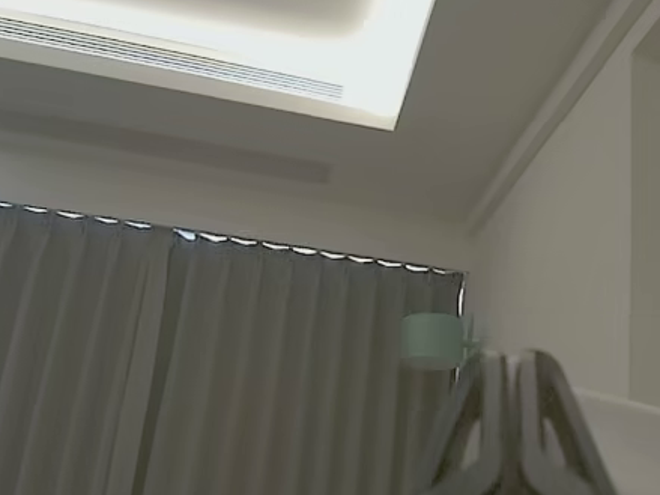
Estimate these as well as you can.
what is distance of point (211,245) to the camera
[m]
3.806 m.
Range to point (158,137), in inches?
143.3 in.
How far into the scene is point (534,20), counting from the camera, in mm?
2365 mm.
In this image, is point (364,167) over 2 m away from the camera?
Yes.
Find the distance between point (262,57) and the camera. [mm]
2988 mm.
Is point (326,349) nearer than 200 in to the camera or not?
Yes.
